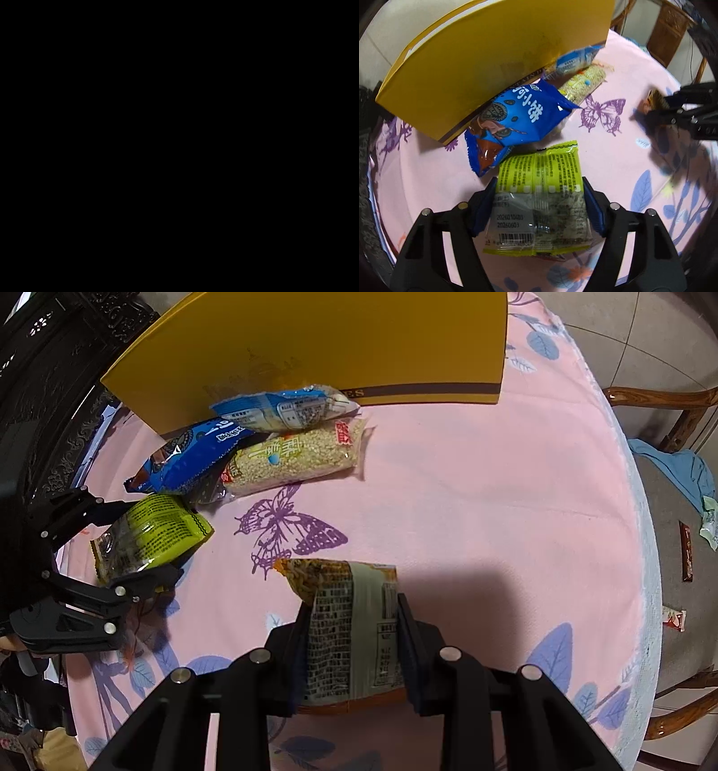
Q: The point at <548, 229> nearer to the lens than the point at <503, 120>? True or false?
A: true
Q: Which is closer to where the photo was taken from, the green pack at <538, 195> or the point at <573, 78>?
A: the green pack at <538, 195>
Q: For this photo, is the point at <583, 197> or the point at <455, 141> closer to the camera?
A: the point at <583, 197>
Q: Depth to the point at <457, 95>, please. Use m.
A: 0.118 meters
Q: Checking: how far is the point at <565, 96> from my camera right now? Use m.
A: 0.137 meters
